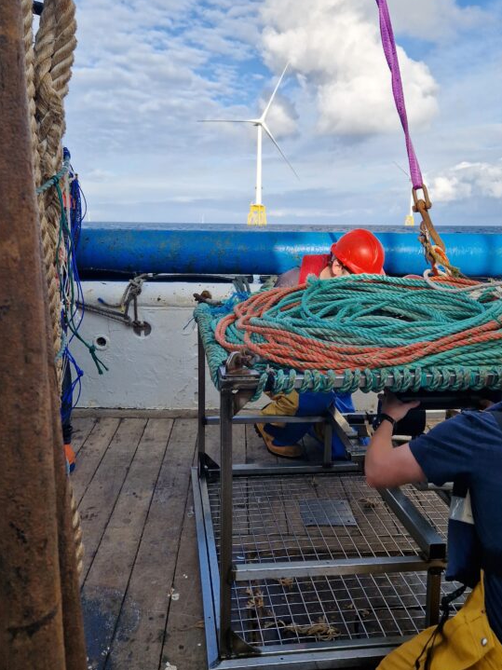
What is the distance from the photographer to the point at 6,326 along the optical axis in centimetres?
74

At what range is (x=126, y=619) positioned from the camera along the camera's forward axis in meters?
2.05

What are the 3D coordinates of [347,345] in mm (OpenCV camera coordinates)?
(314, 30, 1811)

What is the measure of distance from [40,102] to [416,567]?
1.80 m

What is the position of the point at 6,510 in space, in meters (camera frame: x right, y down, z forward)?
(-0.34, 0.24, 0.79)

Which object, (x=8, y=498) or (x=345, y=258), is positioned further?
(x=345, y=258)

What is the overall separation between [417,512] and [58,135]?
1.77 metres

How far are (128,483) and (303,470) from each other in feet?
3.07

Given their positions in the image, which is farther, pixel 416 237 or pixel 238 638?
pixel 416 237

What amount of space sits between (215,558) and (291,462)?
3.35ft

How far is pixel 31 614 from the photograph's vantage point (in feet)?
2.71

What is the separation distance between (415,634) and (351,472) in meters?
1.17

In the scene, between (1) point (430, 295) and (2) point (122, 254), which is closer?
(1) point (430, 295)

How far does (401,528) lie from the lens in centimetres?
266

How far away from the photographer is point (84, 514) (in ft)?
8.94

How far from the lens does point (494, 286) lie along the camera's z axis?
2348 mm

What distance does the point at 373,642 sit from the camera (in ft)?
6.26

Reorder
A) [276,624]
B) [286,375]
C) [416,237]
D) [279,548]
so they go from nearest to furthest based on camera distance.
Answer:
1. [286,375]
2. [276,624]
3. [279,548]
4. [416,237]

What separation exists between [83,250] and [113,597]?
2.55m

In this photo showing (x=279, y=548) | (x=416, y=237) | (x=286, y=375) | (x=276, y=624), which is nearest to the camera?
(x=286, y=375)

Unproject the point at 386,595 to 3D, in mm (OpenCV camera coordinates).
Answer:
(520, 990, 2218)

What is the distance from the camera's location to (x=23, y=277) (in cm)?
75

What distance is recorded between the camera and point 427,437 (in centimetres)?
145
